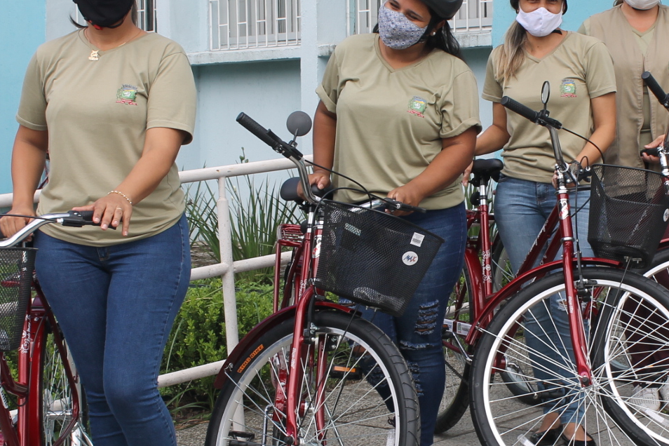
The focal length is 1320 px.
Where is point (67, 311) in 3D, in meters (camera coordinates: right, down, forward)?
(-0.74, 0.24, 3.74)

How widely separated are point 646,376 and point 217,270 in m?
1.72

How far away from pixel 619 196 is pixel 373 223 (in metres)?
1.03

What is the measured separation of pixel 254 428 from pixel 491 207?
7.05 feet

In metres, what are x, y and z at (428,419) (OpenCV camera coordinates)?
(0.33, 0.68, 4.59)

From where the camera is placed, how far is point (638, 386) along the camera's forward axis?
461cm

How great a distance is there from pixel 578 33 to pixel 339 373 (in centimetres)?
184

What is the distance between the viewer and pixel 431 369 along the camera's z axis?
14.6ft

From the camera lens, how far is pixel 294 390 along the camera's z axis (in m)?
3.80

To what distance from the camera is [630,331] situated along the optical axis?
440cm

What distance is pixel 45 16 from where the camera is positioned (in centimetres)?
1151

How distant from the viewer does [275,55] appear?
9916mm

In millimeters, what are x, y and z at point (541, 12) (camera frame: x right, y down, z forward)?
(754, -771, 4799)

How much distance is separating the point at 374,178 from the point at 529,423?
3.49 feet

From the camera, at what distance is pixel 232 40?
10638mm

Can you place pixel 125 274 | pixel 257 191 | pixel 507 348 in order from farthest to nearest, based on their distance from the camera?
pixel 257 191
pixel 507 348
pixel 125 274

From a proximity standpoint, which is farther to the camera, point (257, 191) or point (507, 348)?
point (257, 191)

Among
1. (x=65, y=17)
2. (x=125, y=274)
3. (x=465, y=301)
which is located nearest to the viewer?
(x=125, y=274)

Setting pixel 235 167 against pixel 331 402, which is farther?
pixel 235 167

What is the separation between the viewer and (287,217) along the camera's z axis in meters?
7.29

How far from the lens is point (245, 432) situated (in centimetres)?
392

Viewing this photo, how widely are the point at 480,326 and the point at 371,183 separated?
2.59ft

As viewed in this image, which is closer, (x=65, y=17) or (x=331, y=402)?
(x=331, y=402)
